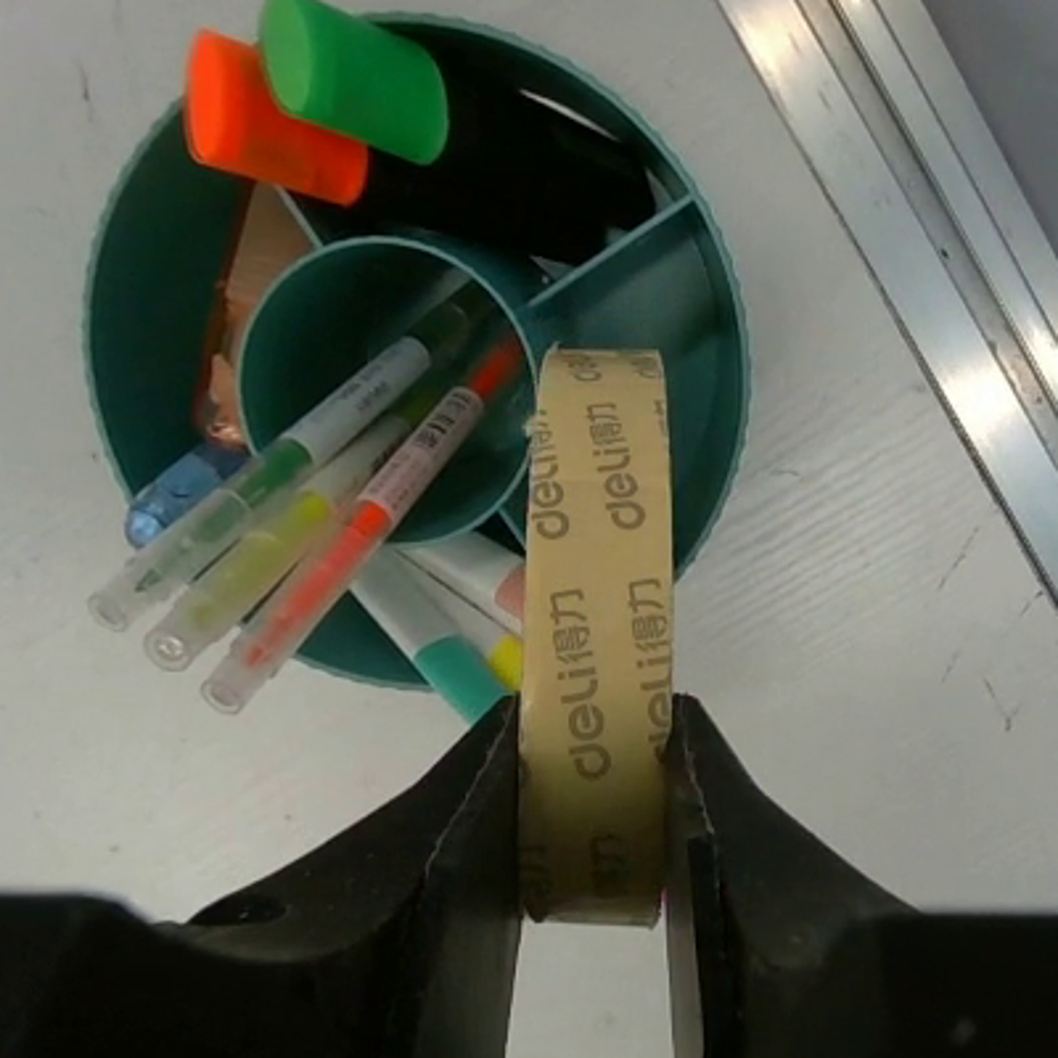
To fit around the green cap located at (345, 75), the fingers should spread 2.2 cm.
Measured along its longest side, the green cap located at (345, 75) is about 3.7 cm.
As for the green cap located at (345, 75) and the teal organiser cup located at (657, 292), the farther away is the teal organiser cup.
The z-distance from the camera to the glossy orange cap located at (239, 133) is 19.9 cm.
